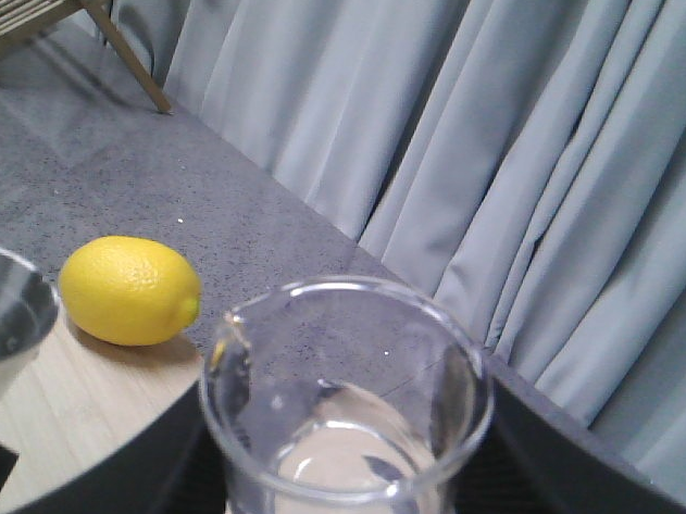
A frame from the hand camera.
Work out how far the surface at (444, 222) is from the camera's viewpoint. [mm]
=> 603 millimetres.
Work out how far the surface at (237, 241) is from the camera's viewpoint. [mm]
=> 560 millimetres.
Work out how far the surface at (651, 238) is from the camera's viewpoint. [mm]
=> 480 millimetres.
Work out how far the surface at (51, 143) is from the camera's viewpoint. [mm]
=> 587 millimetres.
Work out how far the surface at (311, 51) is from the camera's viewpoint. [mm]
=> 726 millimetres.
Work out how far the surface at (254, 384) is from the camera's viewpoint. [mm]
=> 114 millimetres.
